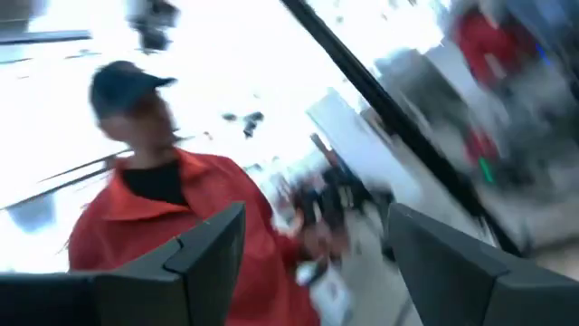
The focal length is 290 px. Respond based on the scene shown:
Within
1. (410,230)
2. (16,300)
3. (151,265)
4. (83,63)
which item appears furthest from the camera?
(83,63)

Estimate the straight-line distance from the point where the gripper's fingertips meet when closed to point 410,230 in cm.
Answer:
3.3

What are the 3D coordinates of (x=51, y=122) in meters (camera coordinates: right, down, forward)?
(-2.116, -0.364, 2.583)

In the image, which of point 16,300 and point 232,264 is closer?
point 16,300

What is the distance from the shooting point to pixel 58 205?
267.2 centimetres

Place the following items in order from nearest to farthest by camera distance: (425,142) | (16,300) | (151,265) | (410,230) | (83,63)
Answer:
(16,300) → (151,265) → (410,230) → (425,142) → (83,63)

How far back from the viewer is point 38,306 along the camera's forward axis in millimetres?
35

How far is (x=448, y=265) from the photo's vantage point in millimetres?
71

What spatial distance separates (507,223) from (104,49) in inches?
117.66

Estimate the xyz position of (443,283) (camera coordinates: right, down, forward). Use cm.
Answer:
(3.8, 3.0, 7.3)

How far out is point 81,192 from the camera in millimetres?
2759

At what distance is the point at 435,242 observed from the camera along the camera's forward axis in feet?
0.246

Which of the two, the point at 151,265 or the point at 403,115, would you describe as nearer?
the point at 151,265

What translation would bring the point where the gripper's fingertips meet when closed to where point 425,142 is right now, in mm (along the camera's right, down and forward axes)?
(276, -63, 508)

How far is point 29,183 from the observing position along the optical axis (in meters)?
2.603

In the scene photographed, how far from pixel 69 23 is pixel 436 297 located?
2957 mm

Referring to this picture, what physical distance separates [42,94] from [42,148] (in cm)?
48.1

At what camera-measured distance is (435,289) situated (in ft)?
0.250

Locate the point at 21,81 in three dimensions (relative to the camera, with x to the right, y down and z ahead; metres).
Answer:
(-2.201, -0.677, 2.391)

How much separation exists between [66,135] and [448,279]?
10.971 feet

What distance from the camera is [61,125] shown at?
2634mm

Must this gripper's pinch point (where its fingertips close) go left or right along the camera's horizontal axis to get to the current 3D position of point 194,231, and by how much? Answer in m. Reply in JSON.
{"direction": "left", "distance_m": 0.036}

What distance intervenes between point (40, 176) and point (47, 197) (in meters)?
0.207

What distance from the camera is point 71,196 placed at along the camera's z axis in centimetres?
272.2

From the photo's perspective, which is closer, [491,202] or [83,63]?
[491,202]

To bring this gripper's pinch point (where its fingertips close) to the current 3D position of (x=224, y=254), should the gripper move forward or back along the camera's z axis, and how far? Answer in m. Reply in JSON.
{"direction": "back", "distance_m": 0.028}

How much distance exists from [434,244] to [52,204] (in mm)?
3406
